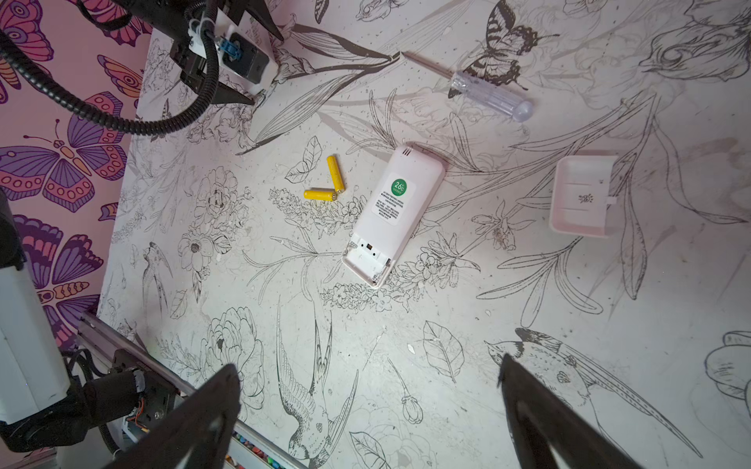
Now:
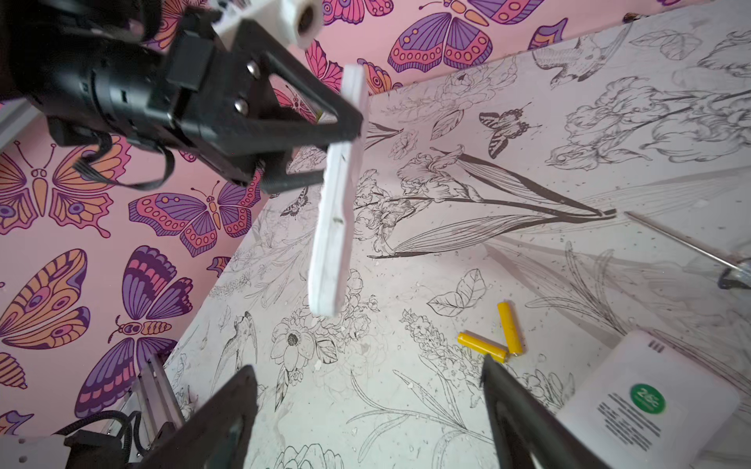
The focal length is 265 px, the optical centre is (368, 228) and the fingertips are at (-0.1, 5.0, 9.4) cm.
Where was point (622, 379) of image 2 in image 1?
[388, 181]
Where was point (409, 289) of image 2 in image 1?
[271, 171]
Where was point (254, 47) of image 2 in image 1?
out of view
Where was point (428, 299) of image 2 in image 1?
[285, 174]
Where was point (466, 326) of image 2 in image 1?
[312, 184]
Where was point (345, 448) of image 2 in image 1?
[249, 301]
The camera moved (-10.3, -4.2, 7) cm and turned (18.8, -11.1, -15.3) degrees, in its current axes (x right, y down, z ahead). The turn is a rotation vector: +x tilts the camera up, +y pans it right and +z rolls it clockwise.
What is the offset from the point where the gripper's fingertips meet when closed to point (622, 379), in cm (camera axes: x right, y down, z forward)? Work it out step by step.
Same point in image 1: (388, 181)
Lens distortion: small
With the camera's turn undone = (388, 181) rotated by (-18.8, 11.1, 15.3) degrees = (441, 282)
Shift in x = 441 - 622 = -181 px
Pixels from centre = 441 - 368 = 73 px
Depth = (focal length * move right - pixels from centre * move ahead) / shift = (265 * (-10.3) - 73 * 7) / (-181) = (-2729.5 - 511) / (-181) = -3240.5 / (-181) = 17.9 cm
Right of the camera ~ 17.2 cm
Down from the camera ~ 9.6 cm
From the fingertips = (right, down, depth) - fingertips = (17.2, 9.6, 17.9) - (-0.1, 5.0, 9.4) = (17.3, 4.6, 8.5) cm
Would the fingertips close on that exact spot? no
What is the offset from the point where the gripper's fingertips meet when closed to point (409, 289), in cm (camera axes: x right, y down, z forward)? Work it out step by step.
Same point in image 1: (271, 171)
Lens distortion: small
With the camera's turn undone = (271, 171) rotated by (-18.8, 11.1, 15.3) degrees = (333, 243)
Shift in x = 333 - 409 = -76 px
Pixels from centre = 333 - 368 = -35 px
Depth = (focal length * move right - pixels from centre * move ahead) / shift = (265 * (-10.3) - (-35) * 7) / (-76) = (-2729.5 - (-245)) / (-76) = -2484.5 / (-76) = 32.7 cm
Right of the camera ~ 5.0 cm
Down from the camera ~ 7.0 cm
From the fingertips = (right, down, depth) - fingertips = (5.0, 7.0, 32.7) - (-0.1, 5.0, 9.4) = (5.1, 2.0, 23.3) cm
Would the fingertips close on that exact spot? no
